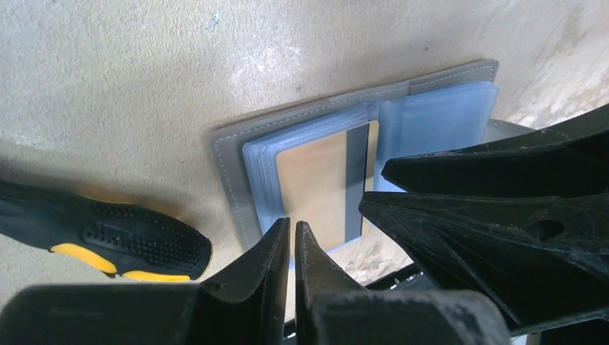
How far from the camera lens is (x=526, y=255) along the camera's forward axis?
0.099 metres

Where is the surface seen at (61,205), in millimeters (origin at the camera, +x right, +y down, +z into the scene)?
(-88, 11, 109)

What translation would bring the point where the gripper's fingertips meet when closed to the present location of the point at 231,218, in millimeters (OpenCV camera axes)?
(-34, -1, 19)

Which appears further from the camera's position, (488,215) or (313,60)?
(313,60)

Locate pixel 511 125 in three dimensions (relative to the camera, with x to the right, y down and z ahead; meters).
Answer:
(0.129, -0.032, 0.195)

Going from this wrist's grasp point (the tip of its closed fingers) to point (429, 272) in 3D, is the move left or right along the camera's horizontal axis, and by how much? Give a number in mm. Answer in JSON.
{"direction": "right", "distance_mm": 62}

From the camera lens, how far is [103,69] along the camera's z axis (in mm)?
104

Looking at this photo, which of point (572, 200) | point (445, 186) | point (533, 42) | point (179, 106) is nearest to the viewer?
point (572, 200)

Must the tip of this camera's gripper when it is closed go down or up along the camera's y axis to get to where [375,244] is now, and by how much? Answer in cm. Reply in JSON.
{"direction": "down", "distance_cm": 3.0}

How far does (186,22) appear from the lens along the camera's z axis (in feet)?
0.346

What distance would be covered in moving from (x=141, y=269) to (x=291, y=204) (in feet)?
0.237

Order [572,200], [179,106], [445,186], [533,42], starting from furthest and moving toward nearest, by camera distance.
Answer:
1. [533,42]
2. [445,186]
3. [179,106]
4. [572,200]

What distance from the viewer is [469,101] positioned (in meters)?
0.164

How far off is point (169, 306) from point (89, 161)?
4.55 inches

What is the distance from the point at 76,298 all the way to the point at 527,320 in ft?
0.423

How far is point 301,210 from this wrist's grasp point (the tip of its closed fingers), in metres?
0.018

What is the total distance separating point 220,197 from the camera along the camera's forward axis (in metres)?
0.155

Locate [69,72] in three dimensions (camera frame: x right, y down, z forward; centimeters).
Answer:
(-7.9, -3.4, 10.1)

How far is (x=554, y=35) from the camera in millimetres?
182

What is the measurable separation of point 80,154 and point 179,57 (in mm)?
53

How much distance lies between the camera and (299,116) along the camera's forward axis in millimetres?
144

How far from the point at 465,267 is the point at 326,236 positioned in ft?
0.276

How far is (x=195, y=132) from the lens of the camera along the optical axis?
0.426ft

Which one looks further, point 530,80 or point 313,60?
point 530,80

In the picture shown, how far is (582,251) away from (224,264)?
16.7cm

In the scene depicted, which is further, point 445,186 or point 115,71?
point 445,186

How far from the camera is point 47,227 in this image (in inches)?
4.17
